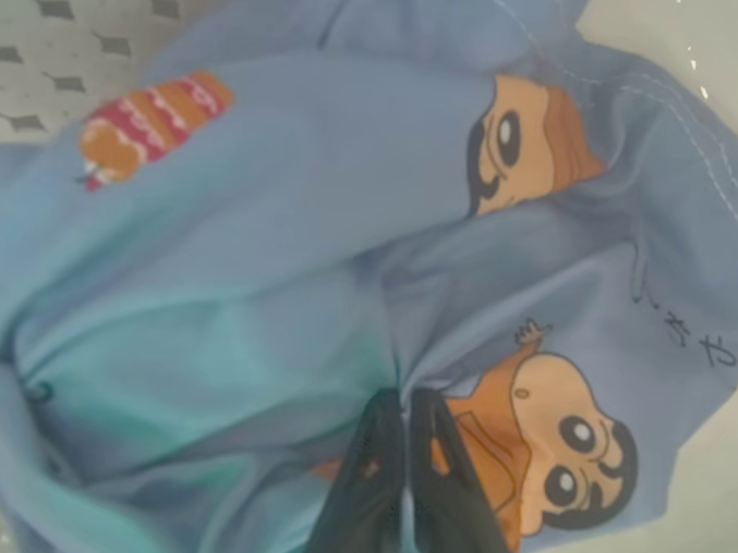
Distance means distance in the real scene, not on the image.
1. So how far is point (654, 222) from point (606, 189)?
Approx. 1.5cm
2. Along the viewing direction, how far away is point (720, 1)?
Approx. 13.0cm
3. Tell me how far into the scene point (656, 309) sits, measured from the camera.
Approx. 11.8cm
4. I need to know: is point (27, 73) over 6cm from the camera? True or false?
True
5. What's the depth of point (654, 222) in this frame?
Approx. 12.4cm
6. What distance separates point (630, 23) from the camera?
Approx. 13.5cm
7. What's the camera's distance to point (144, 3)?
Approx. 10.8cm
